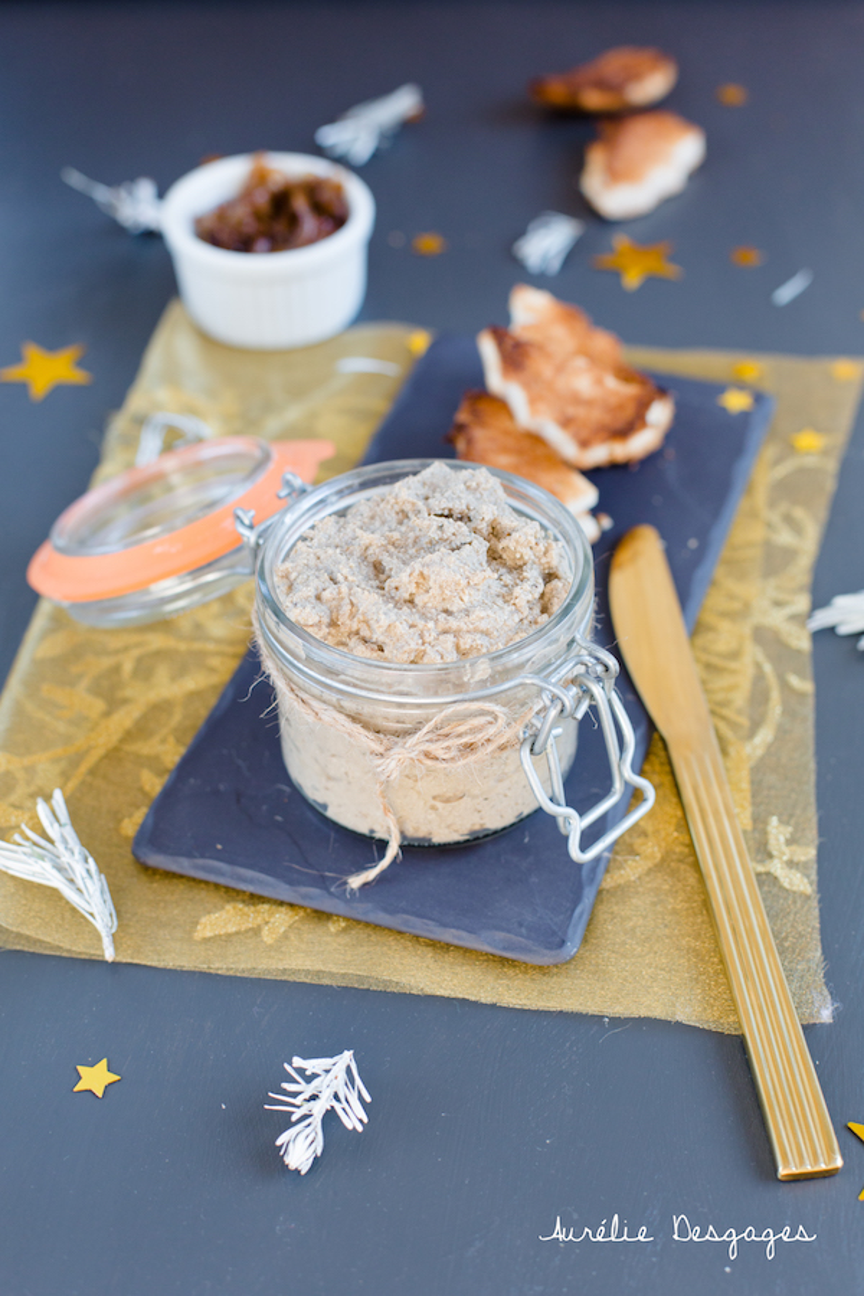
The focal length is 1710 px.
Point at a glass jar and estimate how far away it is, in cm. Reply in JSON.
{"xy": [448, 707], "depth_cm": 41.9}
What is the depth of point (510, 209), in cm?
73.3
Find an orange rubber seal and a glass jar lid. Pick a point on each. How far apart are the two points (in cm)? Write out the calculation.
Orange rubber seal: at (177, 543), depth ~ 48.3 cm
Glass jar lid: at (166, 529), depth ~ 48.7 cm
Difference across the image ~ 0.6 cm
Depth difference = 48.7 - 48.3 = 0.4 cm
Straight-line distance = sqrt(difference across the image**2 + depth difference**2) = sqrt(0.6**2 + 0.4**2) = 0.7 cm
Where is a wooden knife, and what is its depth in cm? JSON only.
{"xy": [719, 854], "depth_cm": 46.3}
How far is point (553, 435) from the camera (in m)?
0.571
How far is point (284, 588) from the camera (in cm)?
44.0
